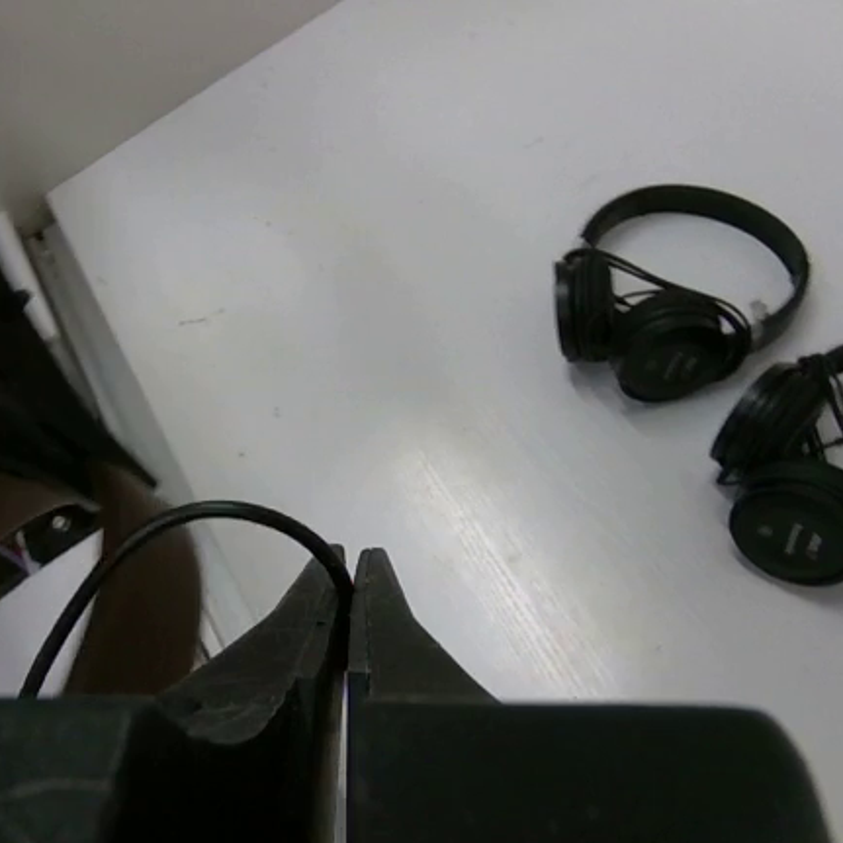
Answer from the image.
Does the headphones at pixel (x=675, y=341) fit in 70 millimeters of space side to side? Answer yes or no.
Answer:
No.
How far back from the lens is the headphones at pixel (x=675, y=341)? Measure in mm. Roughly is fine. Answer in a sentence.
Answer:
It's 444 millimeters away.
What's the camera's distance to the black headset at pixel (x=816, y=527)? Measure in mm. Roughly is fine. Tell me briefly.
Answer:
384 millimeters from the camera.
